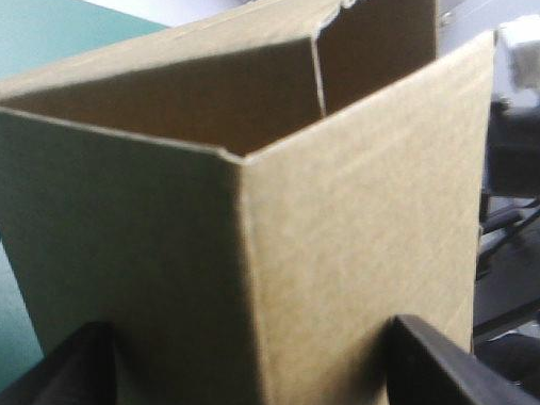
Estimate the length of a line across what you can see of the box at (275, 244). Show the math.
Actual span ≈ 13.9 cm
Edges: (3, 244), (476, 244)
Apparent span = 476 - 3 = 473 px
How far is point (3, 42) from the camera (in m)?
0.46
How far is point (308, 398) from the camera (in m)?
0.10
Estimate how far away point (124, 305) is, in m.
0.11
